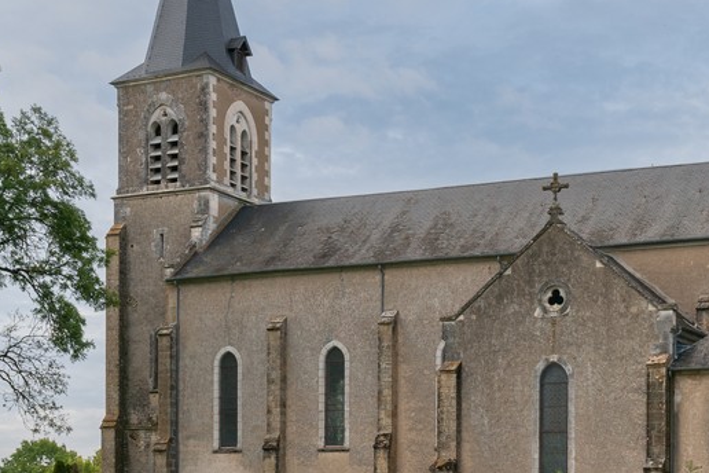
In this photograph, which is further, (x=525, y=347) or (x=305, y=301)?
(x=305, y=301)

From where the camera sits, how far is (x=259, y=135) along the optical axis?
48.6m

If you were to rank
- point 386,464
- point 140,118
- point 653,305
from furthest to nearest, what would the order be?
point 140,118 > point 386,464 > point 653,305

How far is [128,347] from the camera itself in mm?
44131

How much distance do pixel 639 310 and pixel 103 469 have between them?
19105 mm

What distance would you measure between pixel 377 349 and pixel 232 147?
1106 centimetres

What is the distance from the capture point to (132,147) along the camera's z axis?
46971 millimetres

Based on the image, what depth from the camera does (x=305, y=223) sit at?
43539 mm

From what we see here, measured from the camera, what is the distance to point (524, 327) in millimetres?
33603

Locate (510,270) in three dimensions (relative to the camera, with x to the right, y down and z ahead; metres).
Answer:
(3.84, 0.82, 33.96)

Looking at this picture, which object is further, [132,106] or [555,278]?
[132,106]

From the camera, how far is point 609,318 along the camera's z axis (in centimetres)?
3241

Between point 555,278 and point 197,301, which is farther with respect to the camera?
point 197,301

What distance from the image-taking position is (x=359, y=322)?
39858 millimetres

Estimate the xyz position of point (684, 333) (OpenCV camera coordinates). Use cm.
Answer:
(777, 227, 3249)

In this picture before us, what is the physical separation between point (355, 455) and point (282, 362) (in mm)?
3532

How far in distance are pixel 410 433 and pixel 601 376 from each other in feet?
23.7

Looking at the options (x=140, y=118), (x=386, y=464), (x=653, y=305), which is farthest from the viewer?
(x=140, y=118)

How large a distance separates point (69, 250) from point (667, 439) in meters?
15.4

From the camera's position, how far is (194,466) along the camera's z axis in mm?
41813

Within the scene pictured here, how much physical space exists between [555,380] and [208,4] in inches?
835

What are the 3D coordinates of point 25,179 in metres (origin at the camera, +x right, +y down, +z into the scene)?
(-8.05, -1.40, 33.61)

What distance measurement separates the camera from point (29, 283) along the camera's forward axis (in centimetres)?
3489
